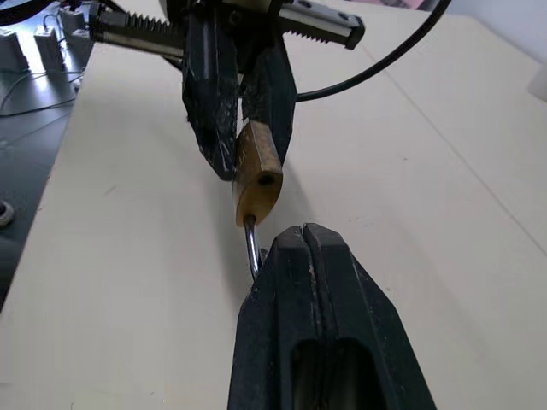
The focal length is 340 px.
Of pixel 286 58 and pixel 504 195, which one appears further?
pixel 504 195

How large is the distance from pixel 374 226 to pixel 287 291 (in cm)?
20.9

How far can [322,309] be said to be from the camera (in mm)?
63

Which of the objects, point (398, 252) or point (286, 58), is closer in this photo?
point (286, 58)

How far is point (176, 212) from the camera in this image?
237mm

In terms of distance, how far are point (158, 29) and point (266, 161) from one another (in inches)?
3.31

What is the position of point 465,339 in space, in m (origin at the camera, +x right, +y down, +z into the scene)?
(0.124, 0.085, 0.211)

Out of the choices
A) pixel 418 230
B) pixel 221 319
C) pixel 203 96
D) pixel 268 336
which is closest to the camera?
pixel 268 336

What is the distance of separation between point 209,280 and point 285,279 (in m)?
0.148

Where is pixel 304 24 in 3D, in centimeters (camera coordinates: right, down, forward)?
(1.5, -7.5, 13.9)

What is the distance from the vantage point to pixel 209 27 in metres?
0.121

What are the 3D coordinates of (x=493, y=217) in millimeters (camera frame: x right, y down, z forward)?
(199, 11, 296)

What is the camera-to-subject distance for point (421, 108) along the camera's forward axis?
40.2 cm

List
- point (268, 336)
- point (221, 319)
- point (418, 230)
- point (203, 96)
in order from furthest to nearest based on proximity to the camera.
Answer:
point (418, 230) > point (221, 319) > point (203, 96) > point (268, 336)

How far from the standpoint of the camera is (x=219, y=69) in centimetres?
11.1

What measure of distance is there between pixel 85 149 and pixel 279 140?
21.4 centimetres

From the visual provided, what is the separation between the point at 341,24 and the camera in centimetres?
14.7

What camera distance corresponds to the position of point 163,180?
0.254 m

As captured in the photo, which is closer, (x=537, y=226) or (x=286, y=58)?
(x=286, y=58)

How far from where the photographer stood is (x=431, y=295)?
22.9 centimetres

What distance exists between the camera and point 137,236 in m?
0.220

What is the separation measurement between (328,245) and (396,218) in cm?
21.5

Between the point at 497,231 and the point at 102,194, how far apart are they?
318 mm
